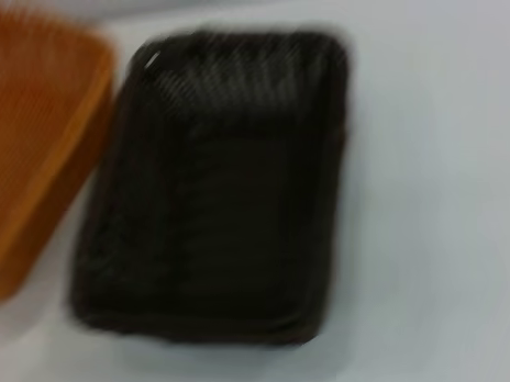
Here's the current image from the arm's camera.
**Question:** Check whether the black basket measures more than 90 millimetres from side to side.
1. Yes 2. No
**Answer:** 1.

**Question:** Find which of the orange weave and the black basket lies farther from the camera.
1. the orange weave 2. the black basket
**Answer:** 1.

